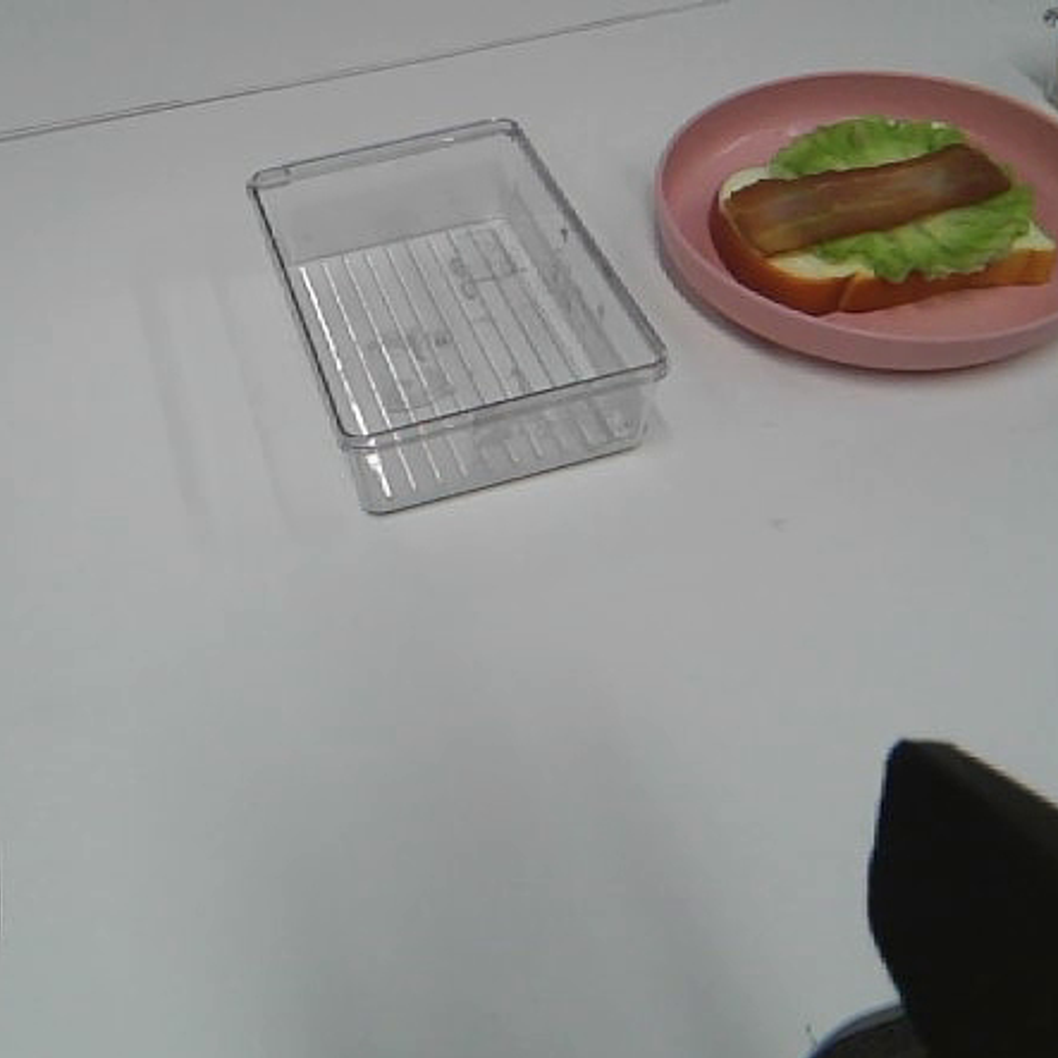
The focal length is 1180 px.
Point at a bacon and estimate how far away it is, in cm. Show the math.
Position in the image: (782, 216)
Edges: (737, 224), (996, 166)
Span in the image = sqrt((996 - 737)^2 + (224 - 166)^2) = 265 px
Physical span ≈ 12.4 cm
Depth = focal length * physical span / span in the image = 1180 * 12.4 / 265 = 55.2 cm
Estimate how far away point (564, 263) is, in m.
0.535
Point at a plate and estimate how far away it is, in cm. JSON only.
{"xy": [968, 328], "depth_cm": 52.3}
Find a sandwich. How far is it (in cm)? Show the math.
Position in the image: (877, 213)
Edges: (713, 238), (1027, 188)
Span in the image = sqrt((1027 - 713)^2 + (238 - 188)^2) = 318 px
Physical span ≈ 14.1 cm
Depth = focal length * physical span / span in the image = 1180 * 14.1 / 318 = 52.3 cm
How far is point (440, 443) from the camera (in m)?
0.454
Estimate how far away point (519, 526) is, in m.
0.468
